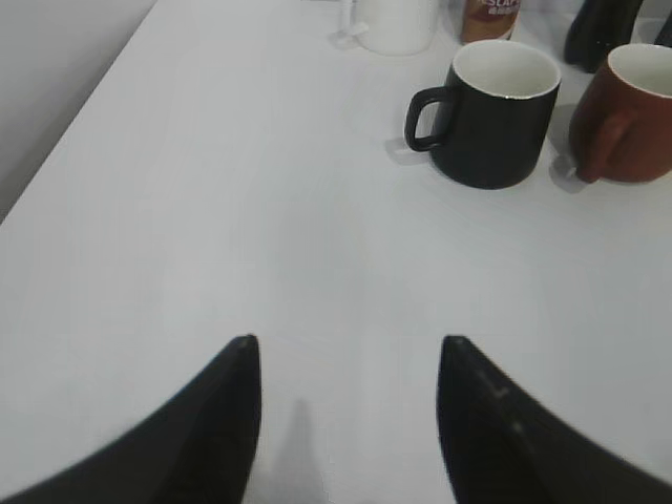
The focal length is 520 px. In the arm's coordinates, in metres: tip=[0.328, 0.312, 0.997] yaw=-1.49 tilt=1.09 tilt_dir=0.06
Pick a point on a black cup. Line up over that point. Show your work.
Black cup: at (498, 95)
Where the gripper would land: below the image
Offset right in the image ≈ 0.109 m
Offset up in the image ≈ 0.254 m
Image right, in the arm's axes = (cos(yaw), sin(yaw)) = (cos(-1.49), sin(-1.49)) = (0.081, -0.997)
Image up, in the arm's axes = (-sin(yaw), cos(yaw)) = (0.997, 0.081)
Move = offset right * image right + offset up * image up = 0.109 * (0.081, -0.997) + 0.254 * (0.997, 0.081) = (0.262, -0.088) m
New position = tip + move = (0.328, 0.312) + (0.262, -0.088) = (0.590, 0.224) m
Distance to move = sqrt(0.262^2 + (-0.088)^2) = 0.276 m
Lined up already (within 0.02 m)? 0.276 >= 0.02, so no
